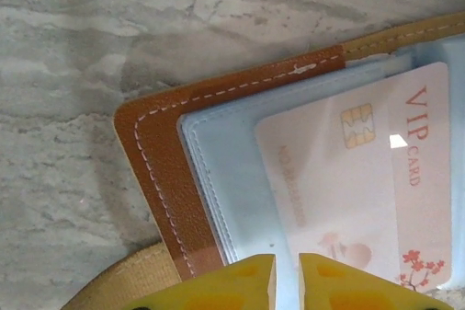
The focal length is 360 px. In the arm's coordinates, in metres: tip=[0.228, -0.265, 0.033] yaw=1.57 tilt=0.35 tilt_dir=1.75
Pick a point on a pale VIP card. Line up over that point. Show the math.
Pale VIP card: pixel (356, 159)
Going straight down, the gripper lands at: (273, 245)
Error right in the image ≈ 0.024 m
Error up in the image ≈ 0.024 m
Image right, in the arm's axes = (cos(yaw), sin(yaw)) = (cos(1.57), sin(1.57)) = (0.001, 1.000)
Image up, in the arm's axes = (-sin(yaw), cos(yaw)) = (-1.000, 0.001)
Move = error right · image right + error up · image up = 0.024 · (0.001, 1.000) + 0.024 · (-1.000, 0.001) = (-0.024, 0.024) m
Goal = tip + move = (0.228, -0.265) + (-0.024, 0.024) = (0.204, -0.241) m
Length of the move = √((-0.024)² + 0.024²) = 0.034 m
Lined up already (within 0.02 m)? 0.034 ≥ 0.02, so no
